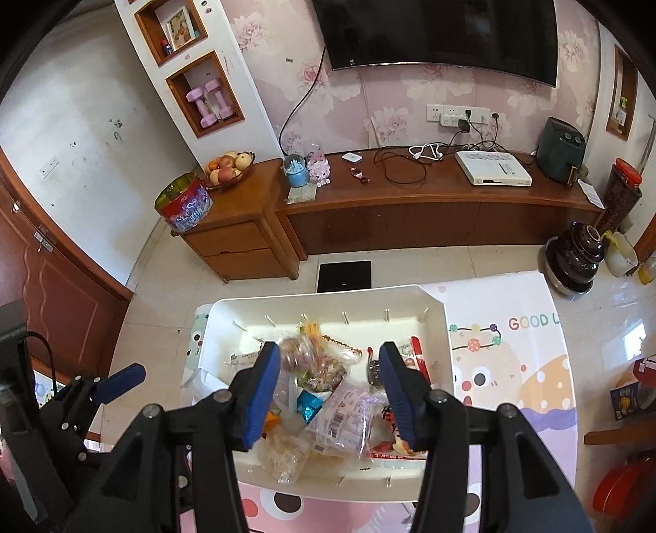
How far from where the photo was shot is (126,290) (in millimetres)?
1513

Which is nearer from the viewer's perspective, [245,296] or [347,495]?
[347,495]

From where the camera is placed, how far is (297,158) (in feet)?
3.252

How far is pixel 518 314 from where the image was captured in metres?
0.304

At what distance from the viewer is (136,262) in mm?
1661

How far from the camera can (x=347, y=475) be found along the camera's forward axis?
25.1 centimetres

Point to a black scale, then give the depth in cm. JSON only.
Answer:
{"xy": [345, 277], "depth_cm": 120.6}

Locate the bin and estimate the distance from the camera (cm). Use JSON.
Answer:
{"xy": [445, 349], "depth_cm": 24.6}

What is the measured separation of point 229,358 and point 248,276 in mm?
989

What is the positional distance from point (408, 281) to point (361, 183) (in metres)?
0.491

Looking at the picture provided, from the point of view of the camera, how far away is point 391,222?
41.26 inches

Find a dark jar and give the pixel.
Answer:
(576,256)

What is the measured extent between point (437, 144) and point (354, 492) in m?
1.334

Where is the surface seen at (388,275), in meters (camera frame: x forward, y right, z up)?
(1.163, 0.280, 0.031)

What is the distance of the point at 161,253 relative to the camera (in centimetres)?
173.6

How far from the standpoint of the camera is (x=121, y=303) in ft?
4.988

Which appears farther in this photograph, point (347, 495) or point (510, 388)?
point (510, 388)

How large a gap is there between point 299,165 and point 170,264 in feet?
4.237

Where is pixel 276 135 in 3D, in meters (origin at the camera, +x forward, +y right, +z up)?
(1.091, -0.267, 0.742)

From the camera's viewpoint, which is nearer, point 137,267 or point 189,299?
point 189,299
